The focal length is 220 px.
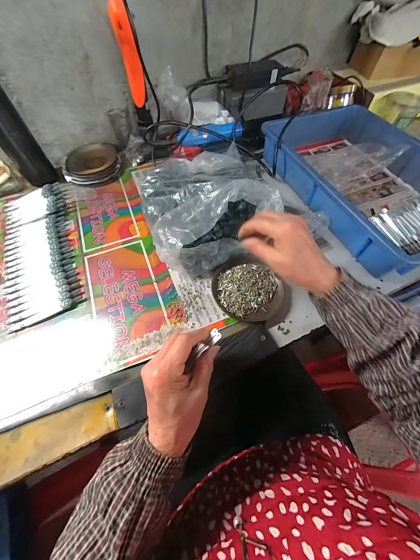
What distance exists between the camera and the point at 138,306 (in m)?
0.353

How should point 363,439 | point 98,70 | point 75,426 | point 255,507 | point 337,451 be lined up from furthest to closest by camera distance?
point 363,439 > point 98,70 > point 337,451 > point 75,426 > point 255,507

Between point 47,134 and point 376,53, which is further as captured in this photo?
point 376,53

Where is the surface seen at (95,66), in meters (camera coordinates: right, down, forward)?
(-0.238, -0.443, 0.451)

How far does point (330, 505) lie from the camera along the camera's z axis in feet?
0.702

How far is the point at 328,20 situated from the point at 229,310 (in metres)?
0.798

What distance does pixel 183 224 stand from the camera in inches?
15.56

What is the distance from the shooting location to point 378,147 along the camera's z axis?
0.538 metres

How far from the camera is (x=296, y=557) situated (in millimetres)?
187

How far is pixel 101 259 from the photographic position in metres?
0.400

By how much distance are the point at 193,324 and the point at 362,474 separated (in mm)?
348

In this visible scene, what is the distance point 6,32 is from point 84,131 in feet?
0.568

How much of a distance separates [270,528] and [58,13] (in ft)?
2.622

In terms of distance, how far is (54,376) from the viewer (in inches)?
11.55

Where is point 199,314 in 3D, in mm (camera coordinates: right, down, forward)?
(-17, 56, 346)

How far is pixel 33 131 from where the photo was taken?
18.96 inches

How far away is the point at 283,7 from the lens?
501 millimetres

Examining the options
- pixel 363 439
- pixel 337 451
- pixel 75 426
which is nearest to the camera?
pixel 75 426

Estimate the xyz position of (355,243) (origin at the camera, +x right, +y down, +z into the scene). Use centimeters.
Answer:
(25.8, -6.6, 38.4)

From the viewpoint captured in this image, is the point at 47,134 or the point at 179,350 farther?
the point at 47,134

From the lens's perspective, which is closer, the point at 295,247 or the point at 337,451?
the point at 295,247

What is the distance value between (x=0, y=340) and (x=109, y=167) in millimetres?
421

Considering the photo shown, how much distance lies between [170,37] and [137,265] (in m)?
0.496
